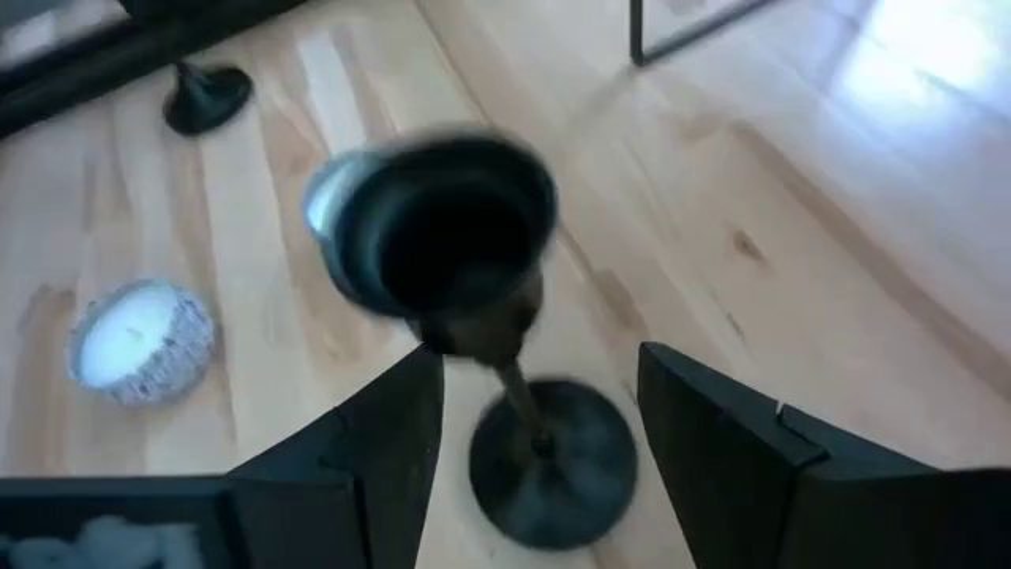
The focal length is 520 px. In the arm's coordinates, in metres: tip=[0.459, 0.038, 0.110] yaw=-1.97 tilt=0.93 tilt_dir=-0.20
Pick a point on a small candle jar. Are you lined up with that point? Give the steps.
Small candle jar: pixel (142, 334)
Going straight down, the gripper lands at: (603, 478)
Offset right in the picture: about -0.214 m
Offset up in the picture: about 0.067 m
Picture right, in the arm's axes = (cos(yaw), sin(yaw)) = (cos(-1.97), sin(-1.97)) = (-0.389, -0.921)
Picture up, in the arm's axes = (-sin(yaw), cos(yaw)) = (0.921, -0.389)
Move = offset right * picture right + offset up * picture up = -0.214 * (-0.389, -0.921) + 0.067 * (0.921, -0.389) = (0.145, 0.171) m
New position = tip + move = (0.459, 0.038) + (0.145, 0.171) = (0.604, 0.209) m
Length of the move = sqrt(0.145^2 + 0.171^2) = 0.224 m
Lined up (within 0.02 m)? 0.224 >= 0.02, so no
